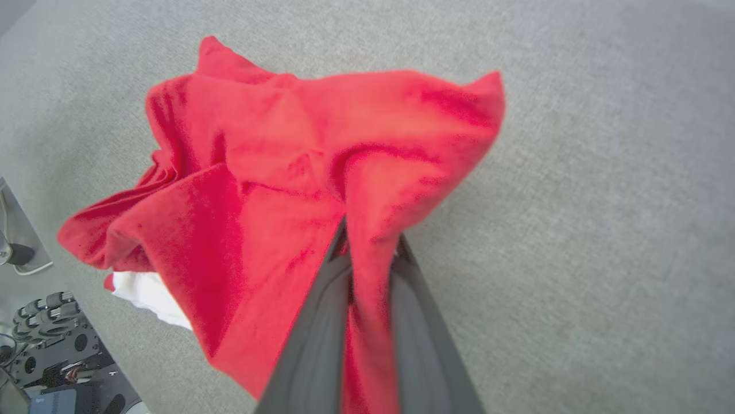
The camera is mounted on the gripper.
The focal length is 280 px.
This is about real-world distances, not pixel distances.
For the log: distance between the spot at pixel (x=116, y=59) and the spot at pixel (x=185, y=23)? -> 7.5 centimetres
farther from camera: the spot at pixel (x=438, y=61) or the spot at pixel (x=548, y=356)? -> The spot at pixel (x=438, y=61)
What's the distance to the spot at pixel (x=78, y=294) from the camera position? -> 20.2 centimetres
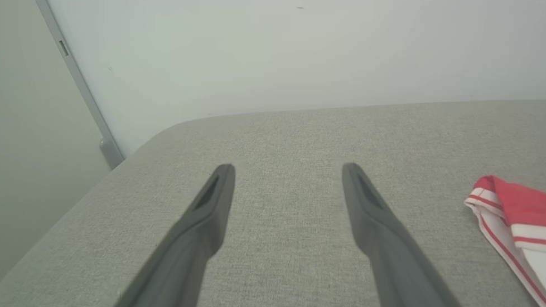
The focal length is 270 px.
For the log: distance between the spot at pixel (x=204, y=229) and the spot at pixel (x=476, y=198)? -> 23.4 centimetres
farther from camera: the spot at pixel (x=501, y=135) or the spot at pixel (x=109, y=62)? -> The spot at pixel (x=109, y=62)
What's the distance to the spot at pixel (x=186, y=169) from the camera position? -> 38.0 centimetres
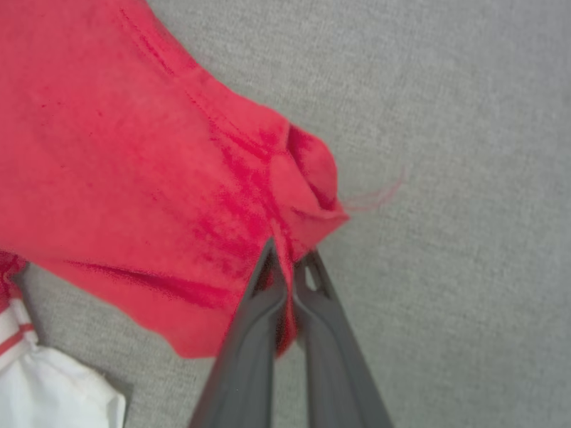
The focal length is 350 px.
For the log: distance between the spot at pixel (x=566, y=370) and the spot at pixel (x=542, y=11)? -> 20.1 centimetres
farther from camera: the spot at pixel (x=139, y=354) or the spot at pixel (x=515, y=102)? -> The spot at pixel (x=515, y=102)
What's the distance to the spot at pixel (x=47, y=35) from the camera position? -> 16.7 centimetres
